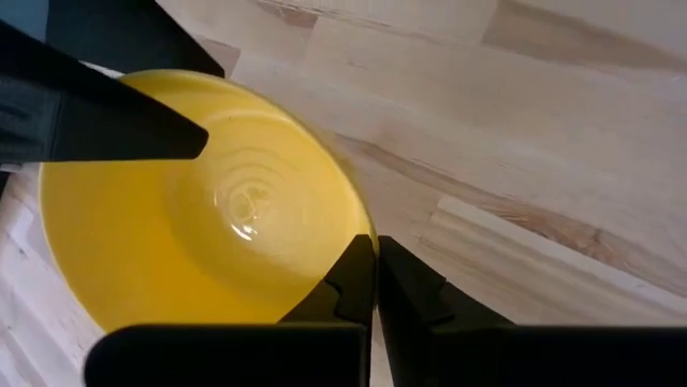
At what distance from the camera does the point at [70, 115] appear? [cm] 8.6 centimeters.
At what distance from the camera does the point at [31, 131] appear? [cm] 8.8 centimeters.
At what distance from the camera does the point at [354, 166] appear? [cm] 24.8 centimeters.
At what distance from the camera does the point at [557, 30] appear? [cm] 20.1 centimeters.
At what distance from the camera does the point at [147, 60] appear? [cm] 11.9 centimeters.
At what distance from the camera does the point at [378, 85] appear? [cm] 24.8 centimeters.
